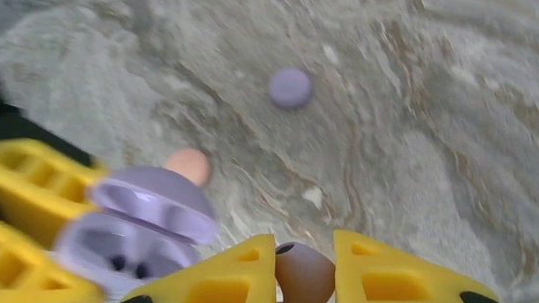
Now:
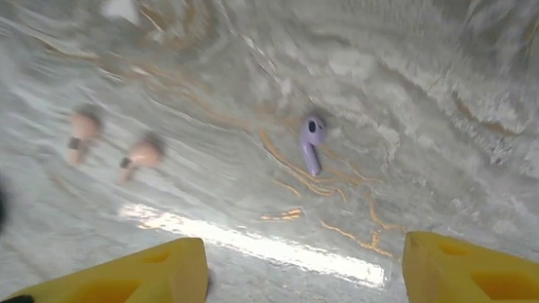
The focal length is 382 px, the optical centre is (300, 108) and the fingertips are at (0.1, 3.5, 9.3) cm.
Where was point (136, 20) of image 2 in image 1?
[319, 207]
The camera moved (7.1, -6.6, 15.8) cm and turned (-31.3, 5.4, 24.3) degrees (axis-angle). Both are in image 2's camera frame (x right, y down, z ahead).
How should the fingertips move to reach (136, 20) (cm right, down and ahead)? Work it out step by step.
Match in image 1: (319, 207)
Lens distortion: small
With the camera's turn undone = (319, 207) rotated by (31.3, -5.4, -24.3) degrees = (278, -10)
Parallax in x = 278 - 136 = 142 px
Pixels from centre = 278 - 300 = -22 px
Depth = (focal length * move right - pixels from centre * move ahead) / parallax = (382 * 7.1 - (-22) * 15.8) / 142 = (2712.2 - (-347.6)) / 142 = 3059.8 / 142 = 21.5 cm
Right of the camera = (x - centre x) * depth / focal length = (136 - 300) * 21.5 / 382 = -9.2 cm
Down from the camera = (y - centre y) * depth / focal length = (20 - 108) * 21.5 / 382 = -5.0 cm
From the fingertips = (right, down, depth) - fingertips = (-9.2, -5.0, 21.5) - (0.1, 3.5, 9.3) = (-9.3, -8.5, 12.2) cm
Would closing now pinch that exact spot? no
